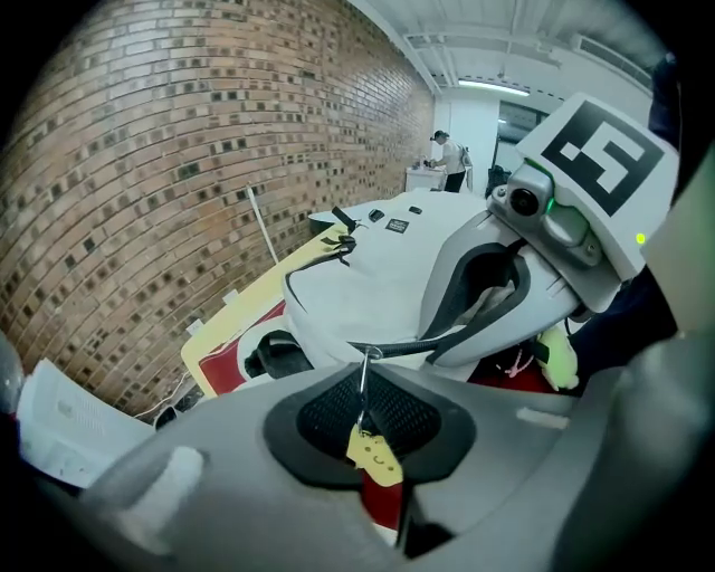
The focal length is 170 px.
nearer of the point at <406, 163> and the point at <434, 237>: The point at <434, 237>.
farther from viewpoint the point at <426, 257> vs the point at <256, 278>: The point at <256, 278>.
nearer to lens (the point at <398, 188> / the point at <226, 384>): The point at <226, 384>.
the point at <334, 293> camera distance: 241 millimeters.
